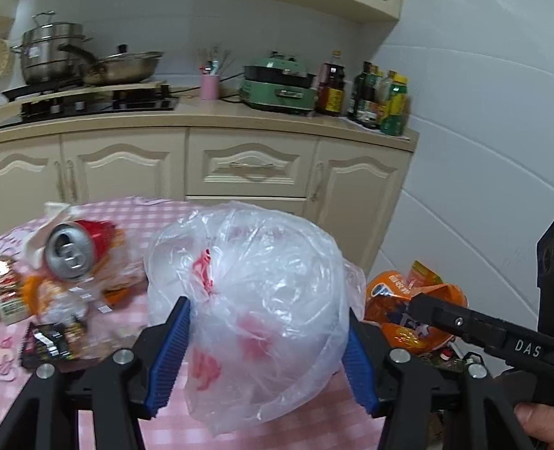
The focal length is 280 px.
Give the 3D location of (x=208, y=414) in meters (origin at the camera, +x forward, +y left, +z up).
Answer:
(0.110, 0.031, -0.091)

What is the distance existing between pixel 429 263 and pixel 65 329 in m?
1.044

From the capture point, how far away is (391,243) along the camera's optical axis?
112.8cm

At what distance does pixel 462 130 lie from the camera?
2.424ft

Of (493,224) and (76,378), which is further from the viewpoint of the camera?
(493,224)

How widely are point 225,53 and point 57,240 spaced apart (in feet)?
3.973

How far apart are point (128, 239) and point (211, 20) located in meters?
1.210

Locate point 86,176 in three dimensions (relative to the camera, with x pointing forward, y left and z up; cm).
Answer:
(71.1, 58.2, 15.2)

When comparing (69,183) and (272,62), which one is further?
(272,62)

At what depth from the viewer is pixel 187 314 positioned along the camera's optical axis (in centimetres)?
10.4

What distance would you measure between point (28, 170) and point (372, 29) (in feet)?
5.168

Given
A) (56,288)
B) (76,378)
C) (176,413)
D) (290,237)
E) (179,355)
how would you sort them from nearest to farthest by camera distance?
(76,378), (179,355), (290,237), (176,413), (56,288)

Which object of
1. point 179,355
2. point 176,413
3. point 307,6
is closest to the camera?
point 179,355

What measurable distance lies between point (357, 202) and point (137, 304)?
0.920 metres

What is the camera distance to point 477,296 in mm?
695

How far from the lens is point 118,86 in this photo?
71.8 cm

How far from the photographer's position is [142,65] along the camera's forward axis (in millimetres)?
788

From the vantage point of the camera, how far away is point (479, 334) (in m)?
0.120

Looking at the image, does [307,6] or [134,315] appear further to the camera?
[307,6]

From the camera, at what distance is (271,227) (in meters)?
0.133

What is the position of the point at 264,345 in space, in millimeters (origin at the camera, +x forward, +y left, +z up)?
(104, 5, -48)

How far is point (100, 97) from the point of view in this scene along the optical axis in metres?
0.825

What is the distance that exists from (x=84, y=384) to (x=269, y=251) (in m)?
0.092
